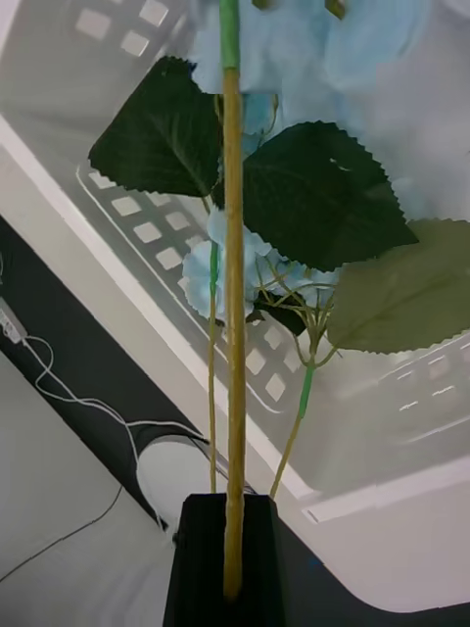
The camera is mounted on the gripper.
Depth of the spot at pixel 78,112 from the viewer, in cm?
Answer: 28.9cm.
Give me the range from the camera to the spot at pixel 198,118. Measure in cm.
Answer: 22.3cm.
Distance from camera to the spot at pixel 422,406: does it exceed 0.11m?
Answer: Yep.
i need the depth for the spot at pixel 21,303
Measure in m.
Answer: 1.624m.
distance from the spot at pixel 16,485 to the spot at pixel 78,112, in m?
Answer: 1.570m.
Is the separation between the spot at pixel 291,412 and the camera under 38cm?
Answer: Yep.
